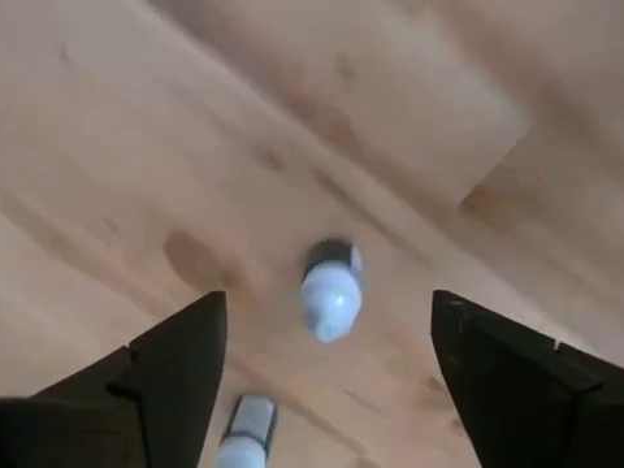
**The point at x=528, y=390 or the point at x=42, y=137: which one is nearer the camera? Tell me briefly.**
The point at x=528, y=390 sits closer.

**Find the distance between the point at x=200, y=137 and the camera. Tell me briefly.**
That's 14.3 centimeters.

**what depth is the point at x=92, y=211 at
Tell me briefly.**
The point at x=92, y=211 sits about 15.5 centimeters away.

